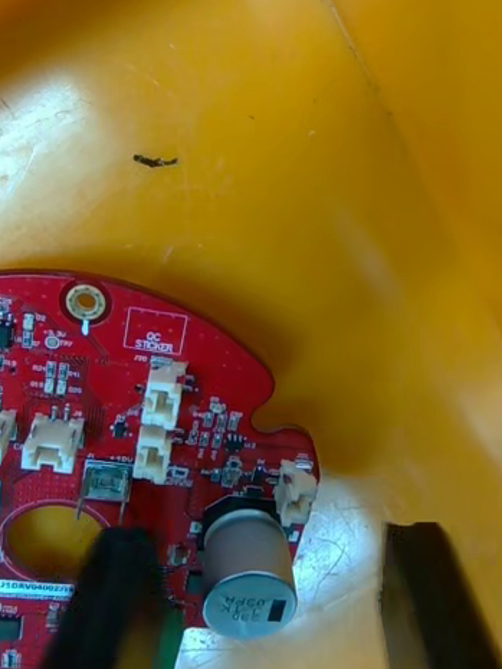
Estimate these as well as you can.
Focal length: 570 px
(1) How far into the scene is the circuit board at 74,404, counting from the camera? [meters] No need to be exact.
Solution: 0.10 m
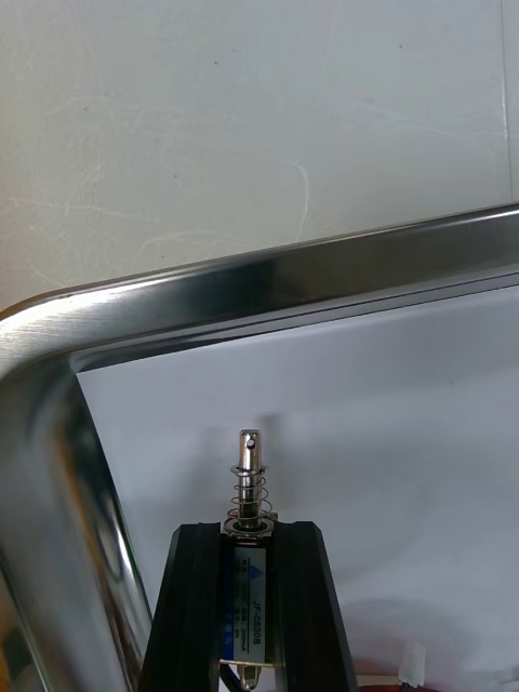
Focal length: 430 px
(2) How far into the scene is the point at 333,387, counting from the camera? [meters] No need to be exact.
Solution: 0.12 m
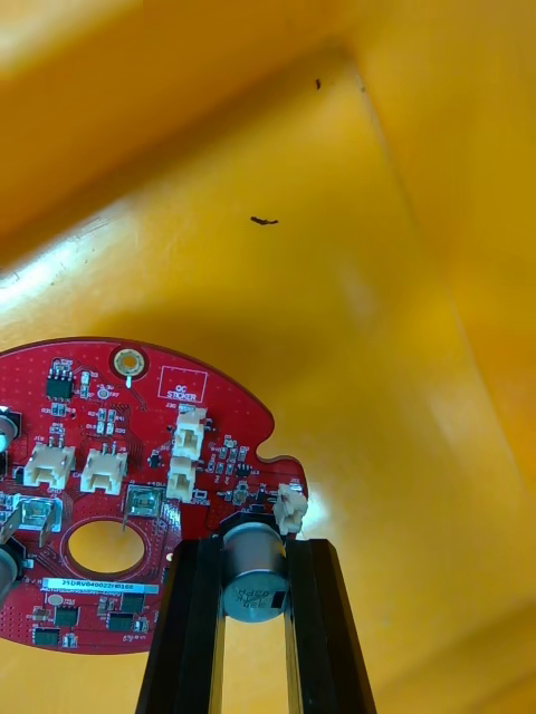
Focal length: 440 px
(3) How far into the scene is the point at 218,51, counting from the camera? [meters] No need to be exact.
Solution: 0.09 m
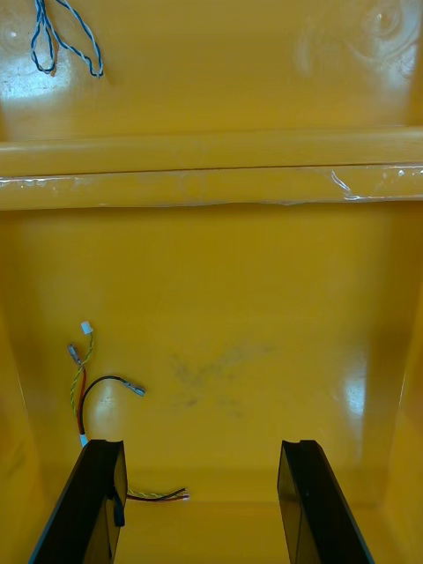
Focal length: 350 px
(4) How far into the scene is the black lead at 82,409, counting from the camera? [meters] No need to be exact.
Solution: 0.28 m
